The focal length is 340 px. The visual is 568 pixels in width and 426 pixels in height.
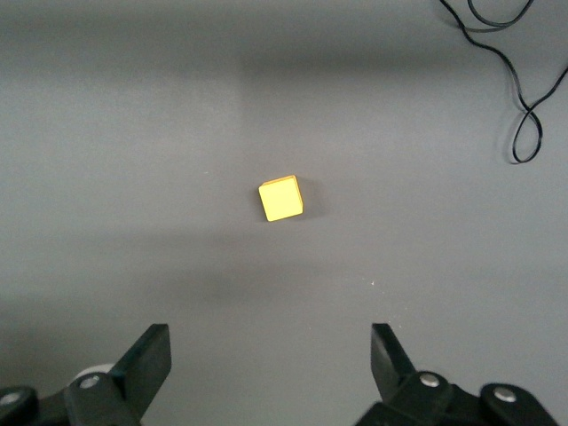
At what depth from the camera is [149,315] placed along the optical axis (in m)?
0.57

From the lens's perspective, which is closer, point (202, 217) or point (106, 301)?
point (202, 217)

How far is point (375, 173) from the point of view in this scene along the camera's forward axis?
0.51 meters

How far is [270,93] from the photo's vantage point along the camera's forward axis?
494mm

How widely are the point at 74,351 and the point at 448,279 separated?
0.64 m

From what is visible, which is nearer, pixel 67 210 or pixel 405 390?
pixel 405 390

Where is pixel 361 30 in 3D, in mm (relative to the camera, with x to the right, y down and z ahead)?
(104, -254, 472)

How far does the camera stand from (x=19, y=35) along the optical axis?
498 mm

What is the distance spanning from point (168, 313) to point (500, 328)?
54.3cm

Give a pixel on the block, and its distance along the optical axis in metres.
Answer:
(281,198), 0.473 metres

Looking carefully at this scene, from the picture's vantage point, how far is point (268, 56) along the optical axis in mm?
484

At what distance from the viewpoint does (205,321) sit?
0.57 m

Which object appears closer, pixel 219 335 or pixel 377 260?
pixel 377 260

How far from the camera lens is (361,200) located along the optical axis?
1.695 ft

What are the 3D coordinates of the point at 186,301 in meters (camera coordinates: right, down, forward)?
(-0.164, 0.144, 0.566)

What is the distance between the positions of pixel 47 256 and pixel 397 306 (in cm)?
57.9

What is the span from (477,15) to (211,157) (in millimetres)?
402

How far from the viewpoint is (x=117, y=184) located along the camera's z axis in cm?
53.3
